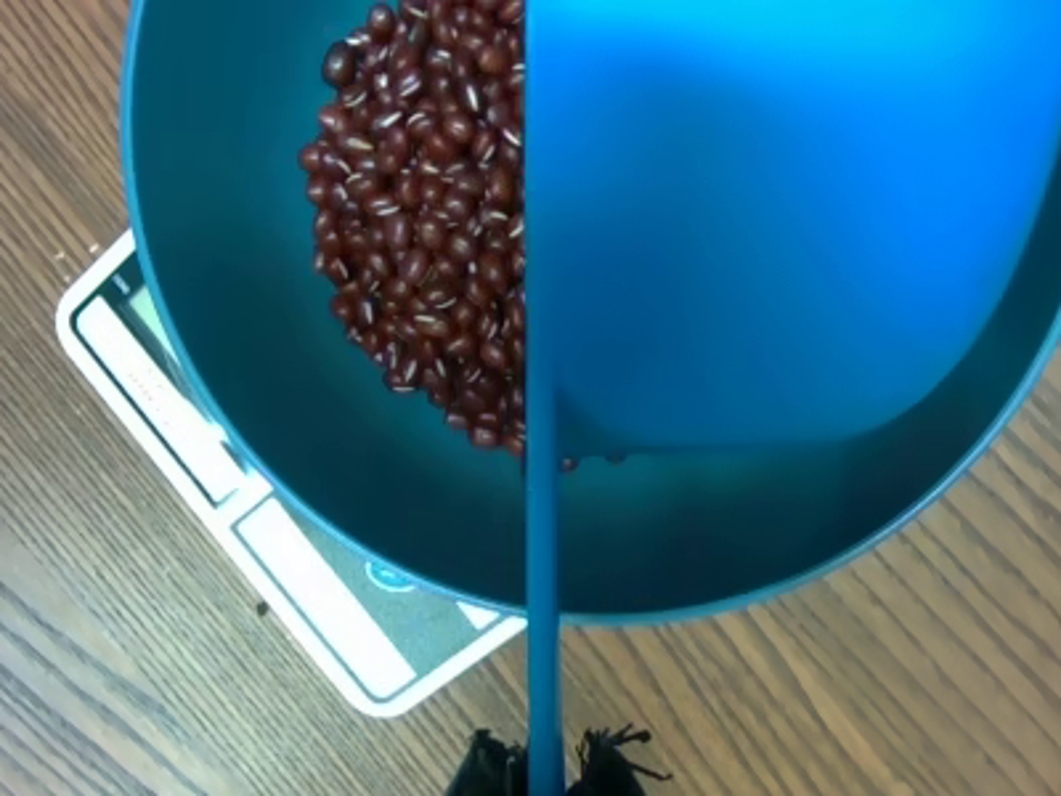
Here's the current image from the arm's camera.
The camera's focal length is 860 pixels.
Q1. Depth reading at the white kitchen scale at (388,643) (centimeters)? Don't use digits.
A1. Twenty-four centimetres.

